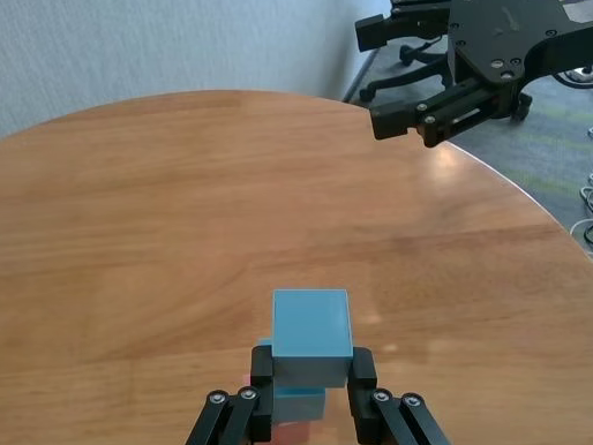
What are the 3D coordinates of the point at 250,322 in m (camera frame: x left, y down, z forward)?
(0.029, 0.064, 0.287)

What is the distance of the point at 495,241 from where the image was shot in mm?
333

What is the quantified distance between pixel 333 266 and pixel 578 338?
0.158m

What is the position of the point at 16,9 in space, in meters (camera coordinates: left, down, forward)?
(0.278, -0.211, 0.450)

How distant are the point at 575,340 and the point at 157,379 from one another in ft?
0.834

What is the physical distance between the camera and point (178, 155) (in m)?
0.408

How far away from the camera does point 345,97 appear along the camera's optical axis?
180.7 cm

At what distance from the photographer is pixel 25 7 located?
458 millimetres

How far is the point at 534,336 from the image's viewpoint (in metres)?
0.279

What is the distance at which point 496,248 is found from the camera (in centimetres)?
32.8

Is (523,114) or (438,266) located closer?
(438,266)

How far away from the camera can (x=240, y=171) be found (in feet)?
1.284

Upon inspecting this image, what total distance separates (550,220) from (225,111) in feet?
1.002

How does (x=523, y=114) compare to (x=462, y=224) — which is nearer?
(x=462, y=224)

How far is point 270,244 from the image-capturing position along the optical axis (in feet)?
1.094

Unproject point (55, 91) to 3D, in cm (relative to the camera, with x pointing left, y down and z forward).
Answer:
(27.6, -15.0, 51.6)

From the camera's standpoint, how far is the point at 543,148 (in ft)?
5.429

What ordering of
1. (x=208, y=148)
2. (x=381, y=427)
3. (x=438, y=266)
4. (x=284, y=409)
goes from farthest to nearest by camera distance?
(x=208, y=148), (x=438, y=266), (x=284, y=409), (x=381, y=427)

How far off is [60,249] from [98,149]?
12.2cm

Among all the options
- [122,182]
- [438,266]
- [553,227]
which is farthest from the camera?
[122,182]

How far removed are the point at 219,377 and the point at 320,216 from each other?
14.8 centimetres

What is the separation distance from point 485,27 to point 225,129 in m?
0.249
